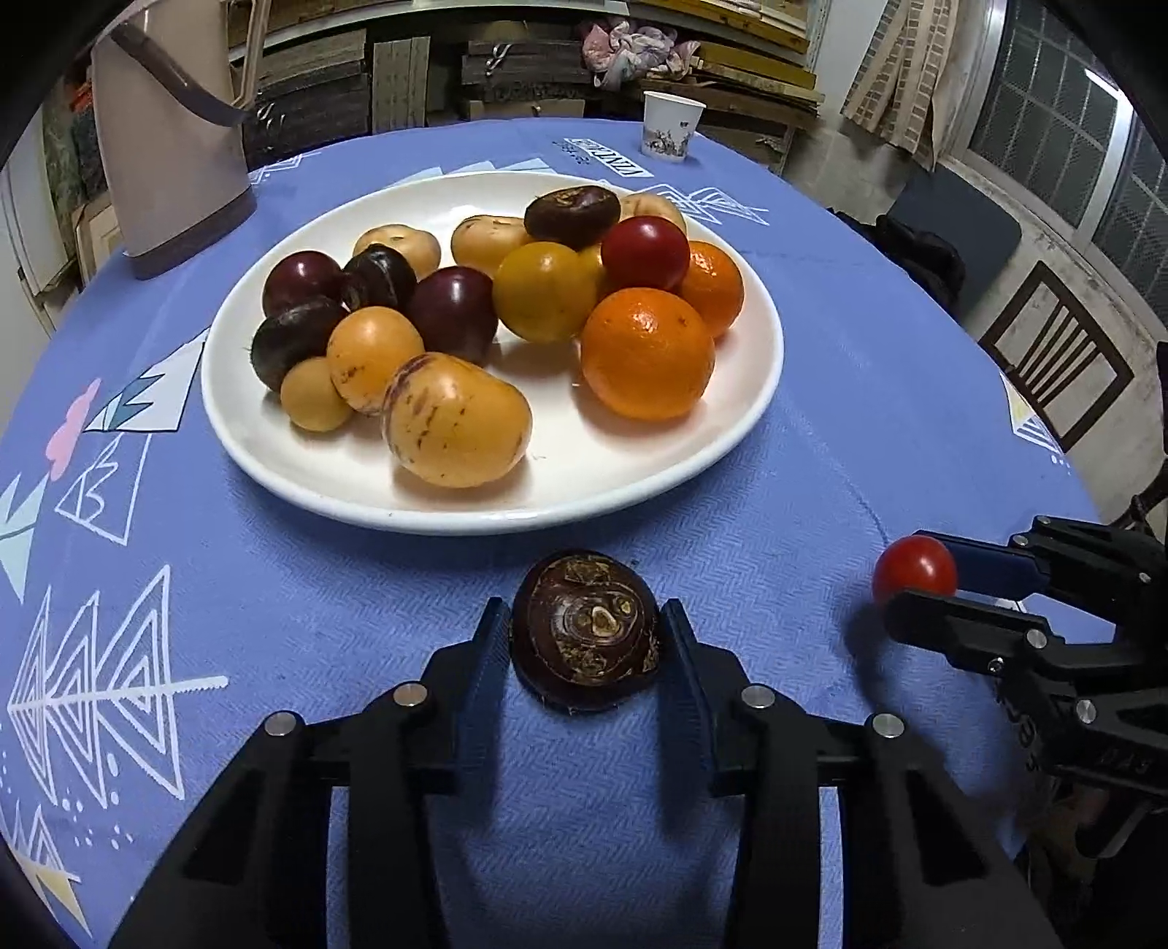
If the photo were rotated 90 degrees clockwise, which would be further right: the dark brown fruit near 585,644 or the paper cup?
the paper cup
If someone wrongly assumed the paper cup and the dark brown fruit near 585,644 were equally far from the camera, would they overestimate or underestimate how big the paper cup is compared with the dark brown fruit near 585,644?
underestimate
